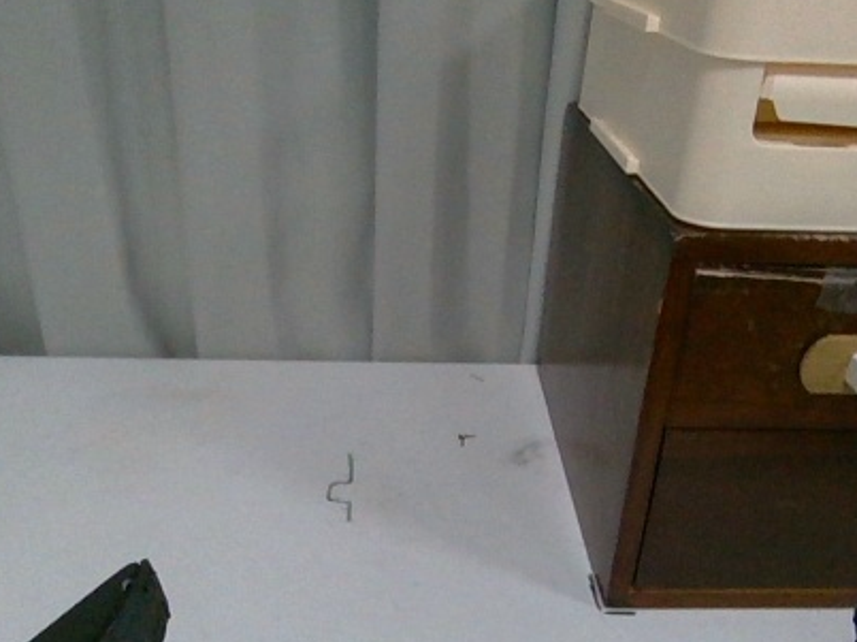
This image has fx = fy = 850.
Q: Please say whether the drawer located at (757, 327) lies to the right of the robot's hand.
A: Yes
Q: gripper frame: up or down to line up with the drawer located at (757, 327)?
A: Down
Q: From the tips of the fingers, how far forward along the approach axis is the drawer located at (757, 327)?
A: 10.3 inches
